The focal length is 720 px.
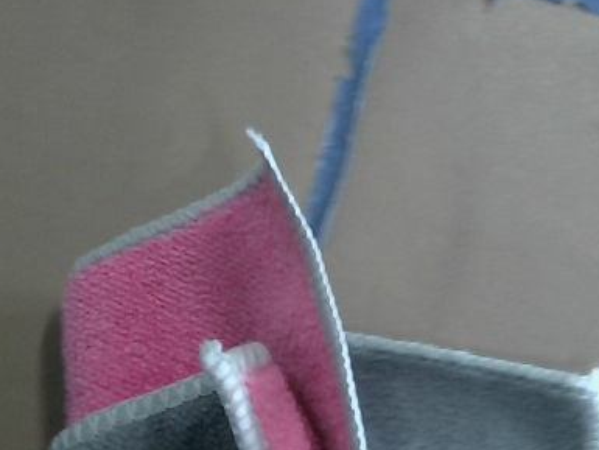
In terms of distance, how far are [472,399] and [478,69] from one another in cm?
10.4

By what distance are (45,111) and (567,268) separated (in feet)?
0.539

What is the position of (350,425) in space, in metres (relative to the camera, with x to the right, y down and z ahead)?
(0.012, 0.047, 0.165)

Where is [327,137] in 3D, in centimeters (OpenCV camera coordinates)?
(0.9, -2.7, 22.5)

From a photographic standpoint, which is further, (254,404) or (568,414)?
(568,414)

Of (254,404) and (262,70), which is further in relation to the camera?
(262,70)

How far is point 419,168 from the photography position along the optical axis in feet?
0.736

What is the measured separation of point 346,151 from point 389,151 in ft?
0.044

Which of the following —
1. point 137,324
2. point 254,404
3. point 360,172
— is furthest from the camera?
point 360,172

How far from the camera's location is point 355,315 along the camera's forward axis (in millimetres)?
212

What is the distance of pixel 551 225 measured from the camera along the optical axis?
0.223 m

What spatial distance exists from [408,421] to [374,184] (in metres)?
0.072

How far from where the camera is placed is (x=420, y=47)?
23.4 centimetres

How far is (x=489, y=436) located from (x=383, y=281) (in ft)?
0.179

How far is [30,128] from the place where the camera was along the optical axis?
219 mm

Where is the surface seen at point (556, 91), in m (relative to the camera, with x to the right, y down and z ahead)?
(0.082, -0.043, 0.233)

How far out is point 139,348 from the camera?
0.657ft

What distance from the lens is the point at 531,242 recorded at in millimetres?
221

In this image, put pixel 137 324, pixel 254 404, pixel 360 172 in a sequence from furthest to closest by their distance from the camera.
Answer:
pixel 360 172 > pixel 137 324 > pixel 254 404

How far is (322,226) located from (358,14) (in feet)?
0.229

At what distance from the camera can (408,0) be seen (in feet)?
0.777

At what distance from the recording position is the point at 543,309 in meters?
0.216
